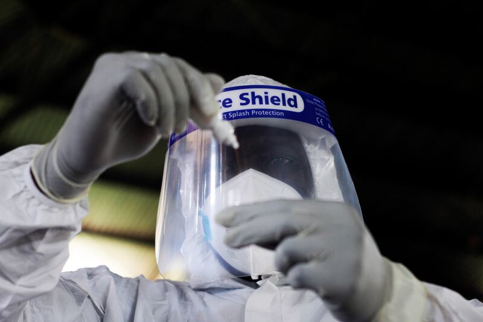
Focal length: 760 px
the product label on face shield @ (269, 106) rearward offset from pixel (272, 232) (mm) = 278
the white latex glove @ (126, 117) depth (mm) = 751
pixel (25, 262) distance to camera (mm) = 775
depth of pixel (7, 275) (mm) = 771
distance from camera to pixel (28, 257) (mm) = 776
